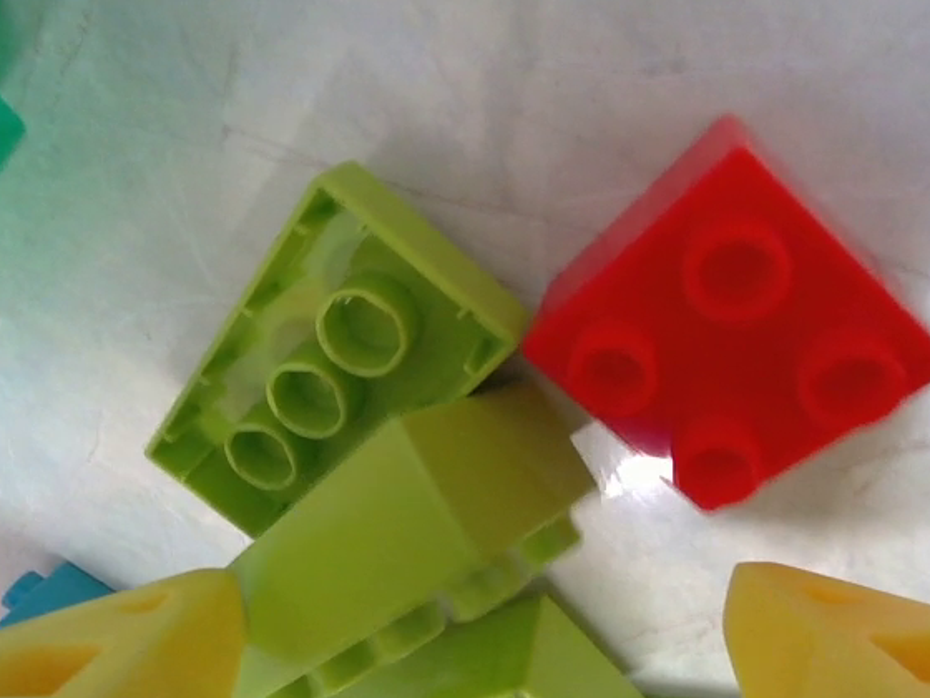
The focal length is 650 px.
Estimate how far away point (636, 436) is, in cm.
7.6
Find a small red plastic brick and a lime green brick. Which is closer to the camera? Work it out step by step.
Small red plastic brick: at (718, 329), depth ≈ 6.7 cm
Lime green brick: at (367, 321), depth ≈ 8.8 cm
Depths: 6.7 < 8.8
Closer to the camera: small red plastic brick
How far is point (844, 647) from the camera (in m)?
0.066
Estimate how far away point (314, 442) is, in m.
0.103
